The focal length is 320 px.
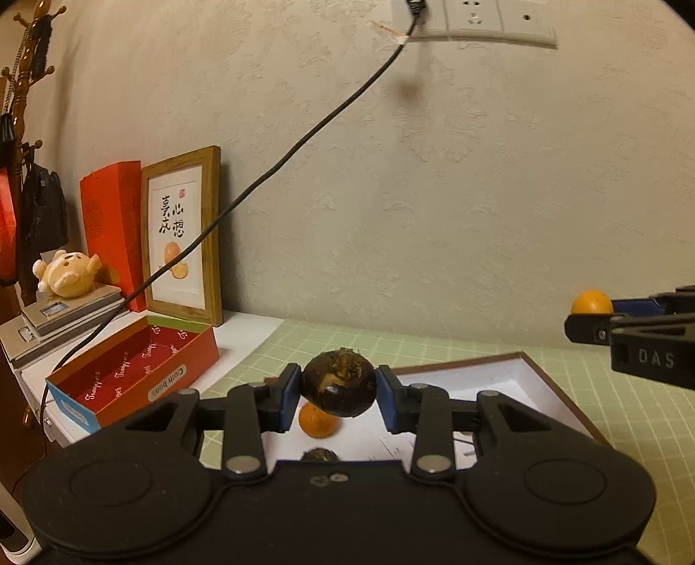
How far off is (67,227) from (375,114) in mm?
1112

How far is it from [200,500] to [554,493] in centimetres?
6.7

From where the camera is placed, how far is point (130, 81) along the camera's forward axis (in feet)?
1.96

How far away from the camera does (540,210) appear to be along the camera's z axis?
41.1 centimetres

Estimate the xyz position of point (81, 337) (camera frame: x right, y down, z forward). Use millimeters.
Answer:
(-586, 95, 548)

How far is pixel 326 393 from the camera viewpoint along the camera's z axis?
13.9 cm

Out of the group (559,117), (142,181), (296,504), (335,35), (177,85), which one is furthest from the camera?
(142,181)

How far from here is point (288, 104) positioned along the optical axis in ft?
1.61

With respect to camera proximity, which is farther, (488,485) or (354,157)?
(354,157)

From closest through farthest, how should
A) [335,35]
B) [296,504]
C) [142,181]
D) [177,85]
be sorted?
1. [296,504]
2. [335,35]
3. [177,85]
4. [142,181]

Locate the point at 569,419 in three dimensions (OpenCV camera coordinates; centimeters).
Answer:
(24.3, 13.3, 26.4)

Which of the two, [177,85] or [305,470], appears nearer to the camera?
[305,470]

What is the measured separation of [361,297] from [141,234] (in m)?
0.54

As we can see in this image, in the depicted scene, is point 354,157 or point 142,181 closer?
point 354,157

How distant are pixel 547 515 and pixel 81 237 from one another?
133.0cm

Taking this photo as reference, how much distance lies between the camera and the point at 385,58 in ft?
1.34

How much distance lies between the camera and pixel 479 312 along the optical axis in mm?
500

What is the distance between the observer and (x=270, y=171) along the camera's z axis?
36.0cm

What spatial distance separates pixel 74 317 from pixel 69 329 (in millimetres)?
32

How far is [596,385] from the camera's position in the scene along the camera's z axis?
0.34 meters

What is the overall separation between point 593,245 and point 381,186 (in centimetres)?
35.8

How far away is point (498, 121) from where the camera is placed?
38.9 cm

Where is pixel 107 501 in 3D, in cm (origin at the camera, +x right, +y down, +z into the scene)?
(-4.4, 3.9, 3.9)
